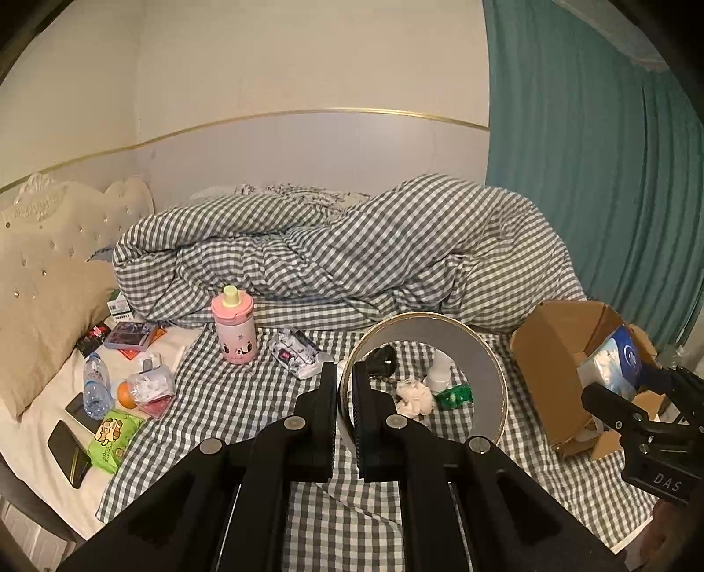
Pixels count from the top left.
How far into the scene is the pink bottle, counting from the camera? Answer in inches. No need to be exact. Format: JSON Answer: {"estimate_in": 19}
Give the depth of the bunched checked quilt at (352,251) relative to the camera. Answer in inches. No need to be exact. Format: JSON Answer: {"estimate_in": 21}
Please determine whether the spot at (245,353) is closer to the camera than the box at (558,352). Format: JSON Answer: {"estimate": false}
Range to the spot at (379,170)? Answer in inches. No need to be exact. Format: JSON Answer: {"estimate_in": 48}
